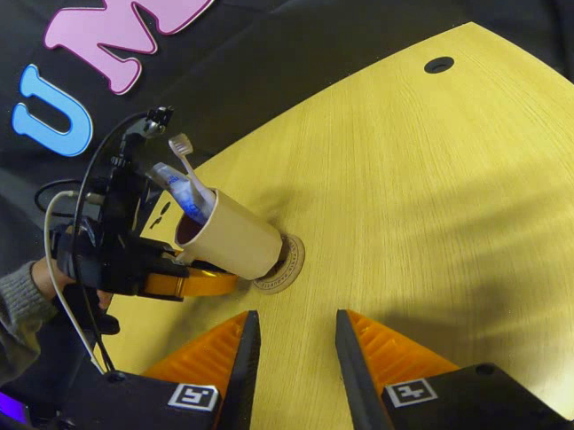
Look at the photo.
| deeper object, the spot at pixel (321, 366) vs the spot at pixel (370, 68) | the spot at pixel (370, 68) |
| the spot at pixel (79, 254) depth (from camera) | 218 mm |
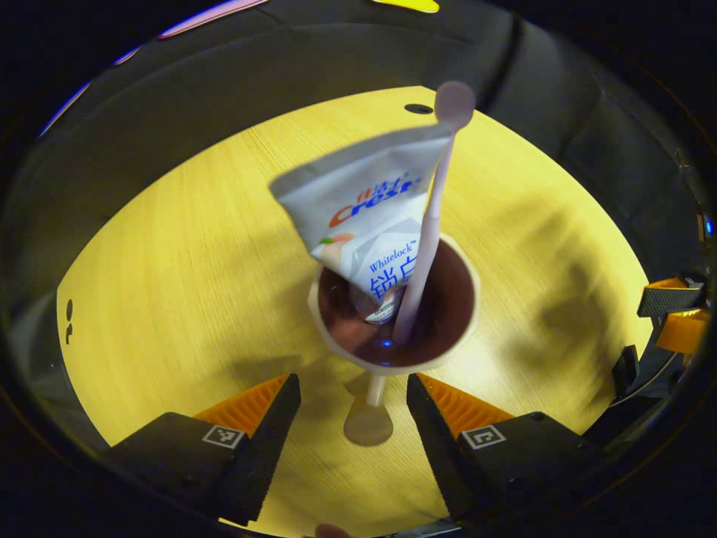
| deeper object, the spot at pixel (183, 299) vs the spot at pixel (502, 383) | the spot at pixel (183, 299) |
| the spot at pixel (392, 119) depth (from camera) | 322 mm |
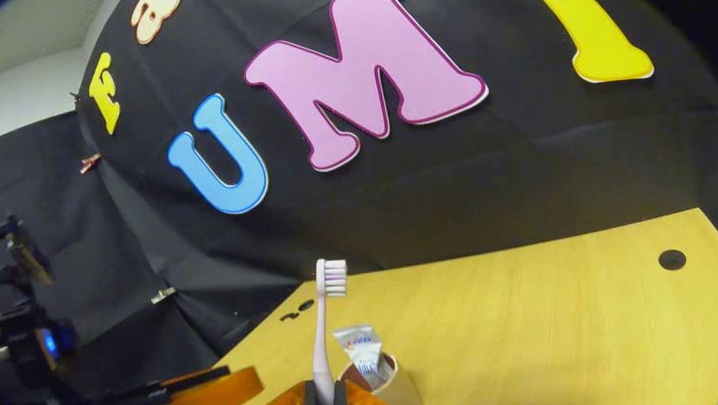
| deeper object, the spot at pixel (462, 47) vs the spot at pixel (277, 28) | the spot at pixel (277, 28) |
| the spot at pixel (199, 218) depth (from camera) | 820 mm |
